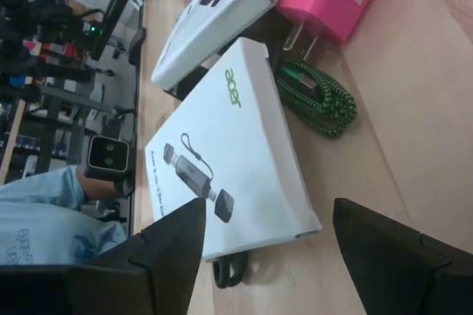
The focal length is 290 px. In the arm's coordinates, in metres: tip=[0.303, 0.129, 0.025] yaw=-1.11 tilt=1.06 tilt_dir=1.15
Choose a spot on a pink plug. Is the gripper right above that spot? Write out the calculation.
Pink plug: pixel (323, 17)
Going straight down, the gripper lands at: (271, 208)
Error right in the image ≈ 0.024 m
Error up in the image ≈ 0.090 m
Image right, in the arm's axes = (cos(yaw), sin(yaw)) = (cos(-1.11), sin(-1.11)) = (0.445, -0.896)
Image up, in the arm's axes = (-sin(yaw), cos(yaw)) = (0.896, 0.445)
Move = error right × image right + error up × image up = 0.024 × (0.445, -0.896) + 0.090 × (0.896, 0.445) = (0.091, 0.019) m
Goal = tip + move = (0.303, 0.129) + (0.091, 0.019) = (0.394, 0.148) m
Length of the move = √(0.091² + 0.019²) = 0.093 m
Lined up (within 0.02 m)? 0.093 ≥ 0.02, so no
